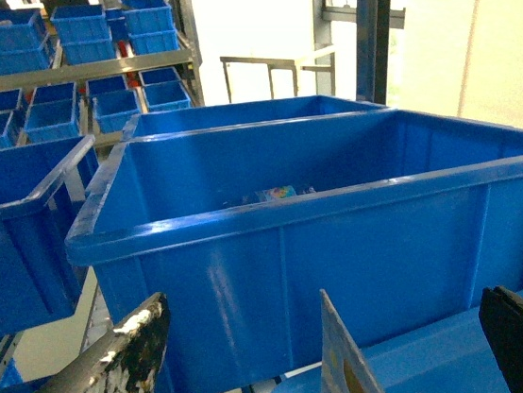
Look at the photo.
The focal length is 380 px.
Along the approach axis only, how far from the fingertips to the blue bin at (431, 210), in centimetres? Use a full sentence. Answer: In the pointing direction, the distance still to close between the jaws and the blue bin at (431, 210) is 20.4 cm.
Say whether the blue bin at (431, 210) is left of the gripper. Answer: no
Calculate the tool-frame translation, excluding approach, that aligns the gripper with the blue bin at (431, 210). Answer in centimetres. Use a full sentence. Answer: The alignment correction needed for the blue bin at (431, 210) in the gripper frame is 10.8 cm right and 8.7 cm down.
